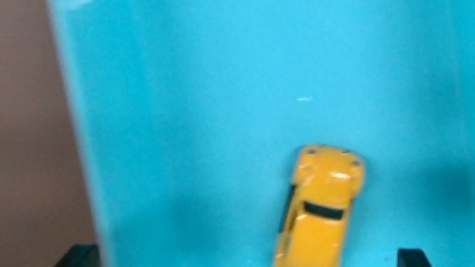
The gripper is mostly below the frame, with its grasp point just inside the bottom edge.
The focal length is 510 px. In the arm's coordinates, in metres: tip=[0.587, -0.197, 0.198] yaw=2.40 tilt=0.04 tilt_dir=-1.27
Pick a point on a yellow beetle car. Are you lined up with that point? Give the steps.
Yellow beetle car: pixel (327, 181)
Where the gripper would land: (277, 130)
Gap right in the image ≈ 0.035 m
Gap up in the image ≈ -0.031 m
Image right, in the arm's axes = (cos(yaw), sin(yaw)) = (cos(2.40), sin(2.40)) = (-0.737, 0.675)
Image up, in the arm's axes = (-sin(yaw), cos(yaw)) = (-0.675, -0.737)
Move = gap right · image right + gap up · image up = 0.035 · (-0.737, 0.675) + (-0.031) · (-0.675, -0.737) = (-0.005, 0.046) m
New position = tip + move = (0.587, -0.197) + (-0.005, 0.046) = (0.582, -0.151) m
Distance to move = √((-0.005)² + 0.046²) = 0.046 m
Lined up (within 0.02 m)? 0.046 ≥ 0.02, so no
